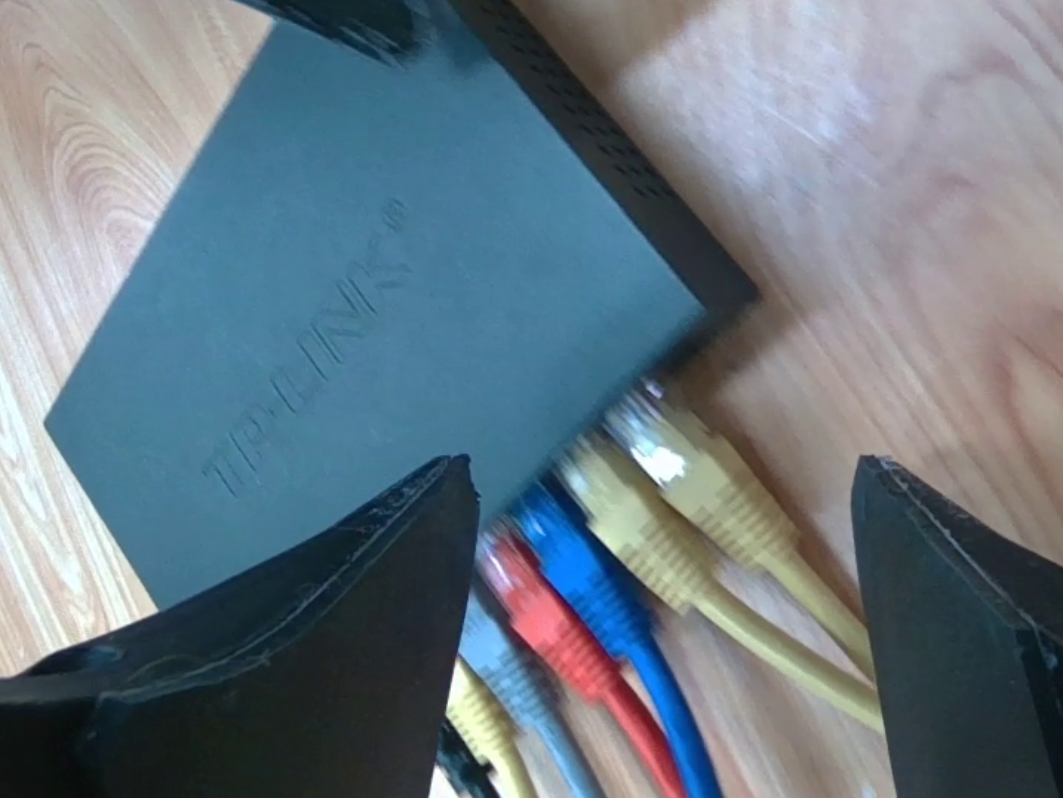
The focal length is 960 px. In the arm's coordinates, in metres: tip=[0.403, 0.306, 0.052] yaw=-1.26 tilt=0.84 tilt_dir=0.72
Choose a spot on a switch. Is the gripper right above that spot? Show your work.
Switch: pixel (375, 287)
Spot straight below the gripper: (713, 452)
Error right in the image ≈ -0.063 m
Error up in the image ≈ 0.029 m
Image right, in the arm's axes = (cos(yaw), sin(yaw)) = (cos(-1.26), sin(-1.26)) = (0.306, -0.952)
Image up, in the arm's axes = (-sin(yaw), cos(yaw)) = (0.952, 0.306)
Move = error right · image right + error up · image up = -0.063 · (0.306, -0.952) + 0.029 · (0.952, 0.306) = (0.008, 0.069) m
New position = tip + move = (0.403, 0.306) + (0.008, 0.069) = (0.411, 0.375) m
Distance to move = √(0.008² + 0.069²) = 0.069 m
Lined up (within 0.02 m)? 0.069 ≥ 0.02, so no
